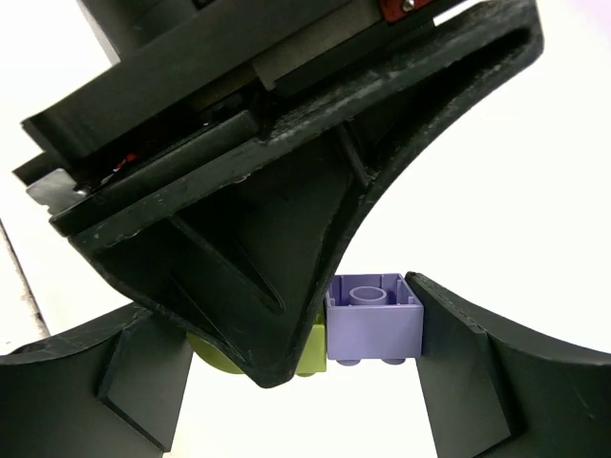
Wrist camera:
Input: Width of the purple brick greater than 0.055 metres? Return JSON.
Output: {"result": false}
